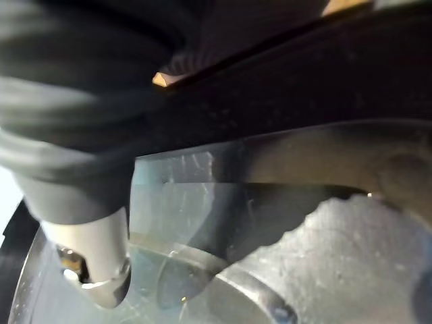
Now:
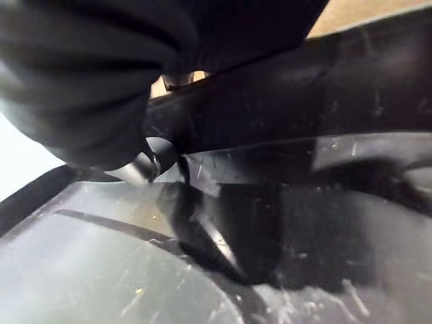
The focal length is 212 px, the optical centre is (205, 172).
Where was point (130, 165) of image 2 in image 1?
moved
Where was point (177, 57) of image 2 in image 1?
on the gripper
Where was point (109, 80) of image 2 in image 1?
on the gripper
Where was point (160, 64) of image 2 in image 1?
on the gripper
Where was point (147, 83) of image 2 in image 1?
on the gripper
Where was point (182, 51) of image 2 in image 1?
on the gripper
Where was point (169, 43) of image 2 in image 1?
on the gripper
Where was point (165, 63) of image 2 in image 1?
on the gripper
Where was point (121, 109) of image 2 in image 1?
on the gripper
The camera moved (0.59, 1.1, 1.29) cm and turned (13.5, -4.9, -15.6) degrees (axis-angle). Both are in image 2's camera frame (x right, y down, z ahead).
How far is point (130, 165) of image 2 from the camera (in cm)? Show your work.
Match in image 1: it moved, so can't triangulate
Depth ≈ 11.9 cm
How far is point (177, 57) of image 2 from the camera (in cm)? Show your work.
Match in image 1: it moves with the camera, so can't triangulate
Depth ≈ 7.5 cm
